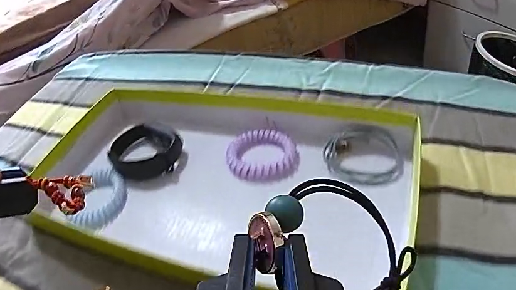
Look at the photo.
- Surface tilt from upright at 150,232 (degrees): 89
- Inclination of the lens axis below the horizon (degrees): 41
